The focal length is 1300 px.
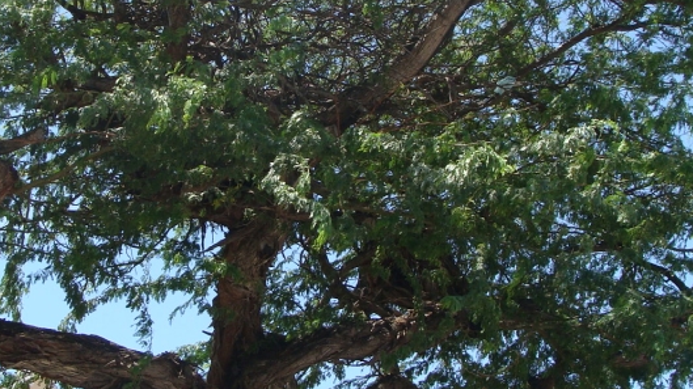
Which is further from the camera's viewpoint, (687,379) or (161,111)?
(687,379)

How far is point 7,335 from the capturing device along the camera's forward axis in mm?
10207

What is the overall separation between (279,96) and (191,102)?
7.98ft

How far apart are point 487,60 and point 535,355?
2676 mm

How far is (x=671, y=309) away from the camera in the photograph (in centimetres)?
897

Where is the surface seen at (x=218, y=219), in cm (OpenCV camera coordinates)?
(-101, 20, 1014)

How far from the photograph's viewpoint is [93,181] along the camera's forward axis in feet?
32.8

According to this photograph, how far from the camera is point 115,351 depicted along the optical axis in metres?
10.3

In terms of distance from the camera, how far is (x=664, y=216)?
934cm

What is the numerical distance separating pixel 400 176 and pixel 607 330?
6.35ft

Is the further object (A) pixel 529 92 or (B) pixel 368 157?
(A) pixel 529 92

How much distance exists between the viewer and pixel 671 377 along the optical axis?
9.99 metres

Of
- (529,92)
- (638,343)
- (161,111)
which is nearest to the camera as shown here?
(161,111)

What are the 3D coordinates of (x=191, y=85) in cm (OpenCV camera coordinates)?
(-97, -68, 806)

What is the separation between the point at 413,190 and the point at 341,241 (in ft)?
2.14

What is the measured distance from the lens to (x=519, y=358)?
10.8 m

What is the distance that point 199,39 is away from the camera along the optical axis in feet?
32.5

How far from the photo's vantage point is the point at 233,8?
10261 millimetres

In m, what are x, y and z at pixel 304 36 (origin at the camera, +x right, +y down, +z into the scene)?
(-0.35, -1.32, 10.72)

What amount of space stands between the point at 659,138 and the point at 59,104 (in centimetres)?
452

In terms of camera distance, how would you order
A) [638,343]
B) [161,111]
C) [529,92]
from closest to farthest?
[161,111] → [638,343] → [529,92]

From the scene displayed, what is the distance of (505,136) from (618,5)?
5.59 ft

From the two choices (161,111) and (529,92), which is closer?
(161,111)
